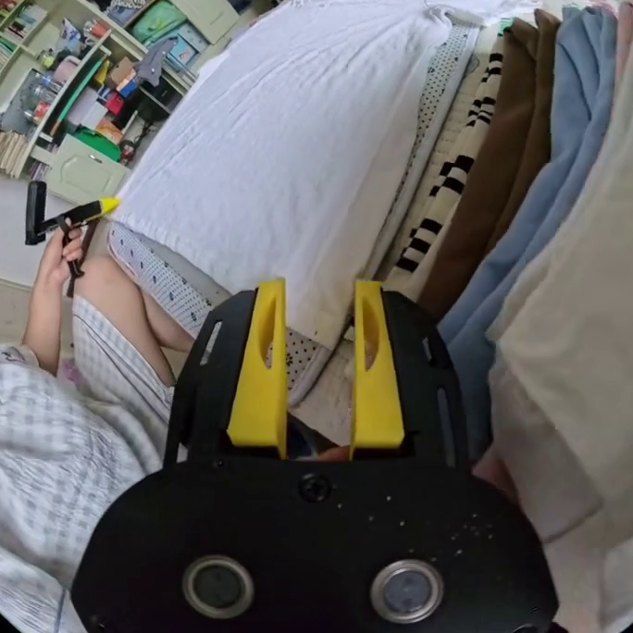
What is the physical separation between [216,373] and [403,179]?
218mm

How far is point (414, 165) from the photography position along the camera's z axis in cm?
20.3

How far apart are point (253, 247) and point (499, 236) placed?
215mm

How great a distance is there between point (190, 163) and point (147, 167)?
184 mm

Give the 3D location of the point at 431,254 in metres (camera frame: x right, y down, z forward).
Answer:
(0.090, -0.046, 0.187)

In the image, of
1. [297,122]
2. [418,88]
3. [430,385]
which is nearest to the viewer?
[430,385]

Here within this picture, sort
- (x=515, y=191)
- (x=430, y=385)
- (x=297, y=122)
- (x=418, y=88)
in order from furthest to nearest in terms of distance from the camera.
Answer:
(x=297, y=122), (x=418, y=88), (x=515, y=191), (x=430, y=385)

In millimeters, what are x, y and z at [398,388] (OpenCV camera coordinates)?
(24, 21, 73)

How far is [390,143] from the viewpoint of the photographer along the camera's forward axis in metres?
0.200

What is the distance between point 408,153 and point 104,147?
237.0cm

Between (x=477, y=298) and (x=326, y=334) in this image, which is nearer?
(x=477, y=298)

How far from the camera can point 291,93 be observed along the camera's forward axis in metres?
0.253

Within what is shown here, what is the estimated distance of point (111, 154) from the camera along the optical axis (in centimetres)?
143.9

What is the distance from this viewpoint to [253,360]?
8.1cm

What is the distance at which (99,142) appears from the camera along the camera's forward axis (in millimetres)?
1289

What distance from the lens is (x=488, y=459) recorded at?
0.110m

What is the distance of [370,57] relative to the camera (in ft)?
0.707

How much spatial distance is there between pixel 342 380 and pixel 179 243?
259mm

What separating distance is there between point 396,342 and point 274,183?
231mm

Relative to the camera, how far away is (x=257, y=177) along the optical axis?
0.259 m

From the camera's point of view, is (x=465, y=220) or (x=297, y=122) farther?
(x=297, y=122)

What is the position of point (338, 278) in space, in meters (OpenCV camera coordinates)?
(0.018, -0.031, 0.209)

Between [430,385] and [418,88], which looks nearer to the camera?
[430,385]
